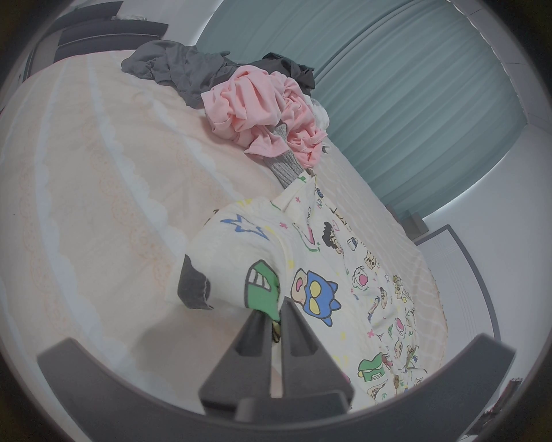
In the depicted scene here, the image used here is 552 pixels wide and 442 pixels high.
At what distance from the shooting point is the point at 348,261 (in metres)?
0.223

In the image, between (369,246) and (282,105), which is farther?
(369,246)

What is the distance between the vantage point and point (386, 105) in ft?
2.833

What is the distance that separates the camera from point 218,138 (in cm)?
18.5

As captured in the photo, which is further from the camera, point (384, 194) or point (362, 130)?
point (384, 194)

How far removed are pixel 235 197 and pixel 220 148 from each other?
3.15 inches

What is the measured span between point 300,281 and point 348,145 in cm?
145.7

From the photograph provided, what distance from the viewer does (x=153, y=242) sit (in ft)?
0.276

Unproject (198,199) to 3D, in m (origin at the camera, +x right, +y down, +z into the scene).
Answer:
(-0.070, -0.020, 0.124)

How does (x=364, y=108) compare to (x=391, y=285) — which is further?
(x=364, y=108)

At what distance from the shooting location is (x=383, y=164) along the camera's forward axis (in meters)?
1.148

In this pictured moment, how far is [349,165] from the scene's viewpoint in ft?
3.039

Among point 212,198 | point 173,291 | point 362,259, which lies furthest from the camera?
point 362,259

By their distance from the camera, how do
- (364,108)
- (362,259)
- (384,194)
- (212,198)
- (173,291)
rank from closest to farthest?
(173,291) < (212,198) < (362,259) < (364,108) < (384,194)

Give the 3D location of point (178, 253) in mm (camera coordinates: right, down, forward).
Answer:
(-68, 23, 92)

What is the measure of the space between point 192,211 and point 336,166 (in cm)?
59.5

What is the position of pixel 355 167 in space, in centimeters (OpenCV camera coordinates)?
(75.3, -51.5, 126.6)

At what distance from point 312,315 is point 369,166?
1519mm

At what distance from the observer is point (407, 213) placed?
4.316 feet

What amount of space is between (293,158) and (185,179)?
172 millimetres

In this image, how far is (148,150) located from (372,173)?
158.4 cm

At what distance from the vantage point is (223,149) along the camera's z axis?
0.180 m

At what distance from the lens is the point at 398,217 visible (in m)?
1.406
